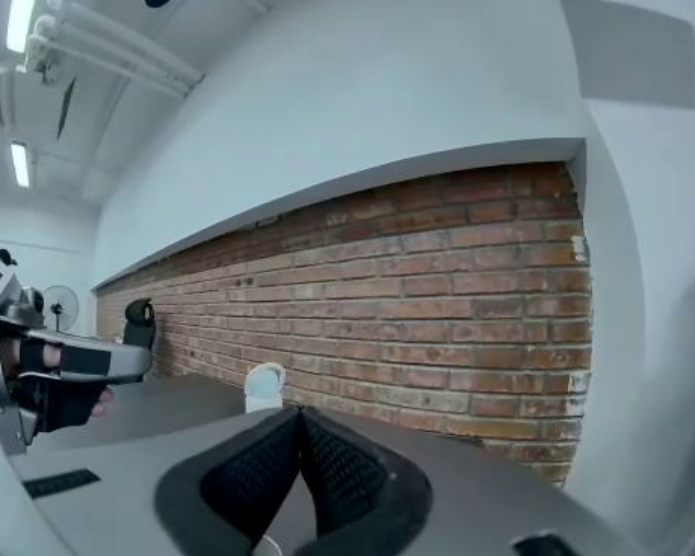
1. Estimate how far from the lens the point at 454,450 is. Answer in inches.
16.5 inches.
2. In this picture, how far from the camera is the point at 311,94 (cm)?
64.9 centimeters.
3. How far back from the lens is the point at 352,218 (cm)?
69.2 centimeters.
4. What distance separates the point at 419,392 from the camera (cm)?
54.6 centimeters.
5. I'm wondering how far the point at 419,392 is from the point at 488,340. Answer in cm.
21.2 centimeters.
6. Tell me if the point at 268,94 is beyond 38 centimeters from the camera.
Yep.
